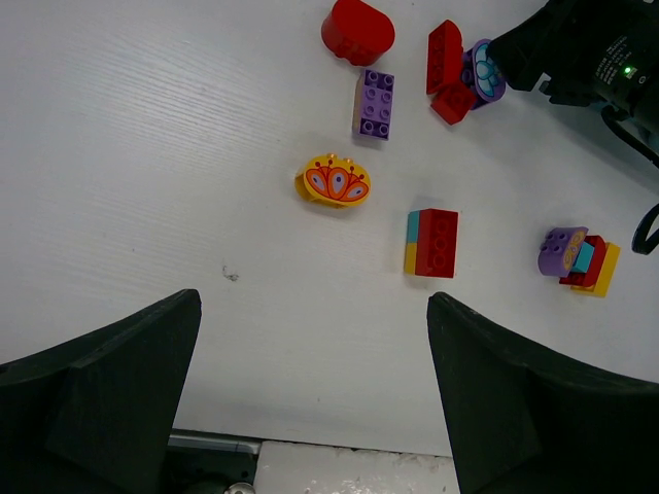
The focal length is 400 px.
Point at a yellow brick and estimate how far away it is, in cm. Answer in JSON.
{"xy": [598, 290], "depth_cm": 45.6}
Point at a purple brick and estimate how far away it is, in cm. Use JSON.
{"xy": [559, 249], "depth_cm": 44.0}
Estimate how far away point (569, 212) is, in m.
0.48
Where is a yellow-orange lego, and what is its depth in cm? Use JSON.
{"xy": [331, 180], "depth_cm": 34.8}
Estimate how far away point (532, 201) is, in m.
0.46
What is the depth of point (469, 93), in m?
0.40
